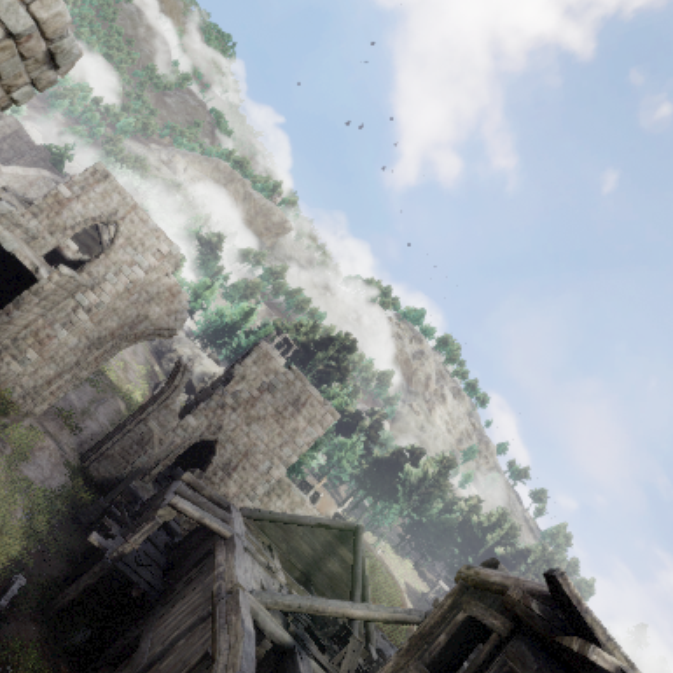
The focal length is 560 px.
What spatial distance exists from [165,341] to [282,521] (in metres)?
56.8

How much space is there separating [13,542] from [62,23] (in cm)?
1874

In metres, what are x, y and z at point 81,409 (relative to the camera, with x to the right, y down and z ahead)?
(-14.80, 4.16, 36.20)

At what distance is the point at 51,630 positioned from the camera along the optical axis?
64.2ft

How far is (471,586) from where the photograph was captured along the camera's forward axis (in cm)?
948

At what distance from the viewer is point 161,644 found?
16.6m

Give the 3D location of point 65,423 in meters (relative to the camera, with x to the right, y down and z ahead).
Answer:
(-14.12, 4.48, 32.71)

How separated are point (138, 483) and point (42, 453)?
4.92 m

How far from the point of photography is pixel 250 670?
12220 mm

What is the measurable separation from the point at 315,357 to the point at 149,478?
4503 centimetres

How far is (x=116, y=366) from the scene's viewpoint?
5099 centimetres

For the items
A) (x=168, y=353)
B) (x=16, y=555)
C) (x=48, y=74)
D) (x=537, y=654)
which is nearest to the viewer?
(x=537, y=654)

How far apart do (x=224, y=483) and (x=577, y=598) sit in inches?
1097

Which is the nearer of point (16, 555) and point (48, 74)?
point (48, 74)

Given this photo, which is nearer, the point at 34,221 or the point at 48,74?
the point at 48,74

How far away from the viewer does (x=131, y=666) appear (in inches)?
650

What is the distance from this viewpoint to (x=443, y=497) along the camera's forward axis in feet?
213

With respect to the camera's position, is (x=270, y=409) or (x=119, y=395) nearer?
(x=270, y=409)

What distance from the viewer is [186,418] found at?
105 feet

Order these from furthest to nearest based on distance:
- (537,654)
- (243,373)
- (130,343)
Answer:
1. (243,373)
2. (130,343)
3. (537,654)

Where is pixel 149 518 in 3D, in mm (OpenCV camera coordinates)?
(-6700, 6616, 22511)

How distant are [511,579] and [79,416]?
1237 inches

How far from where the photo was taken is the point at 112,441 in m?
30.9
